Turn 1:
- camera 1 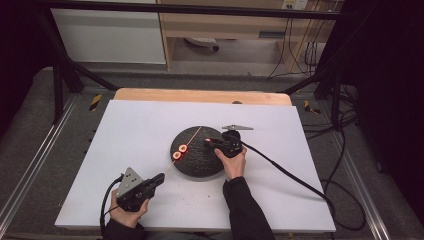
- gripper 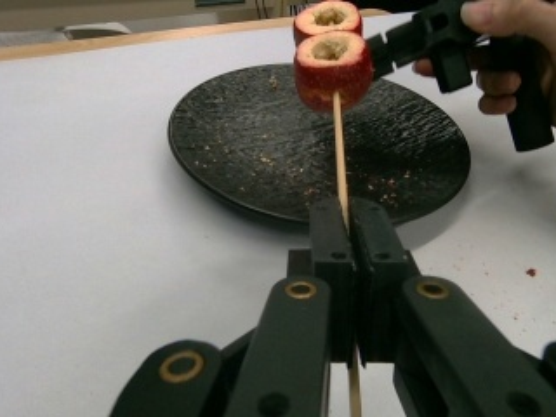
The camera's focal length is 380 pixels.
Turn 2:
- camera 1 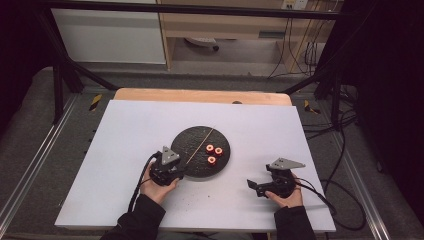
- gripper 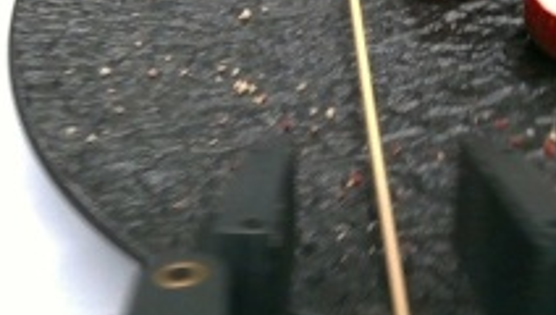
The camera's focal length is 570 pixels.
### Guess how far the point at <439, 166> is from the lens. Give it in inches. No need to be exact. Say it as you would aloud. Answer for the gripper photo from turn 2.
Six inches.

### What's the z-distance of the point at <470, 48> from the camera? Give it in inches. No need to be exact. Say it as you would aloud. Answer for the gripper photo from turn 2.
Seven inches.

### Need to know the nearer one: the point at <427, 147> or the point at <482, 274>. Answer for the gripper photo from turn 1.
The point at <482, 274>.

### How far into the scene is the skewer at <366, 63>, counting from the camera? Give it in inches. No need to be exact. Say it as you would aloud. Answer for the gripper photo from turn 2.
Six inches.

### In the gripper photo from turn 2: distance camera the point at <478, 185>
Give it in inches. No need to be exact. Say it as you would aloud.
Four inches.

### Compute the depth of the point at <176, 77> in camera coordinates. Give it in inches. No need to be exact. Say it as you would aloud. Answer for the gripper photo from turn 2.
Six inches.

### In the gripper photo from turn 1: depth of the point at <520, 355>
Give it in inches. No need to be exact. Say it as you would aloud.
Two inches.

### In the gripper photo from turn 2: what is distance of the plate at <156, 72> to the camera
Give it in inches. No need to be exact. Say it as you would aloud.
Six inches.

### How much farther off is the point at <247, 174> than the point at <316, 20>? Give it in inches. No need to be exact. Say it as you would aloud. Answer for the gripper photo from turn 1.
Two inches.

